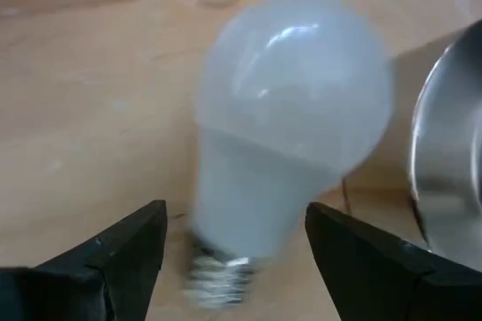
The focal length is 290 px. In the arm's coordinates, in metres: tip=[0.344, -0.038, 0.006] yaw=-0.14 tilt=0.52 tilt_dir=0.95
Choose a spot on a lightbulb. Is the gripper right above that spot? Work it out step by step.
Lightbulb: pixel (287, 142)
Where the gripper would land: (224, 212)
Error right in the image: about 0.026 m
Error up in the image: about 0.028 m
Image right, in the arm's axes = (cos(yaw), sin(yaw)) = (cos(-0.14), sin(-0.14)) = (0.990, -0.140)
Image up, in the arm's axes = (-sin(yaw), cos(yaw)) = (0.140, 0.990)
Move = error right * image right + error up * image up = 0.026 * (0.990, -0.140) + 0.028 * (0.140, 0.990) = (0.030, 0.024) m
Target = tip + move = (0.344, -0.038) + (0.030, 0.024) = (0.374, -0.014) m
Distance to move = sqrt(0.030^2 + 0.024^2) = 0.038 m
Lined up (within 0.02 m)? 0.038 >= 0.02, so no
